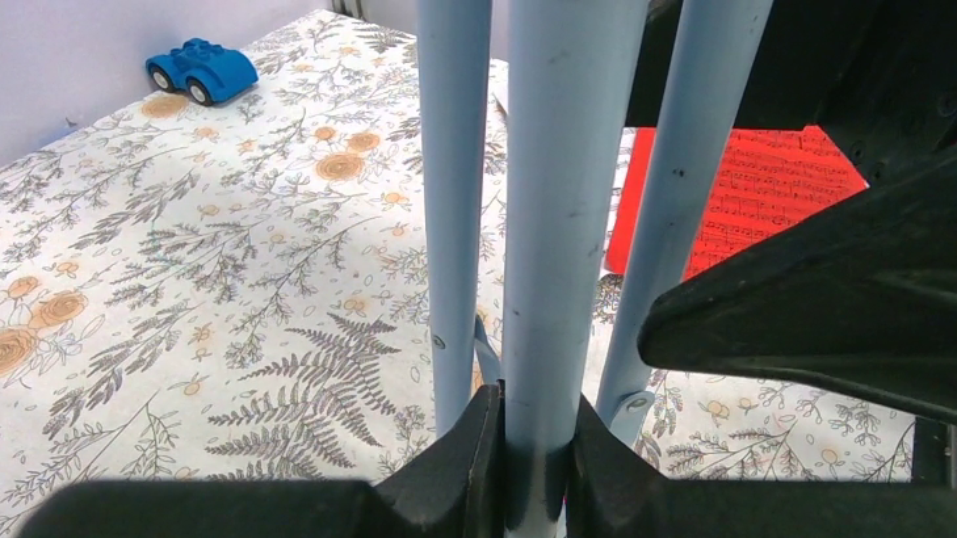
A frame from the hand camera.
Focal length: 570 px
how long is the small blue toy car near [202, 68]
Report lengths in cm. 9.0
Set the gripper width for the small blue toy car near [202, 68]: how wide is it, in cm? 5.4
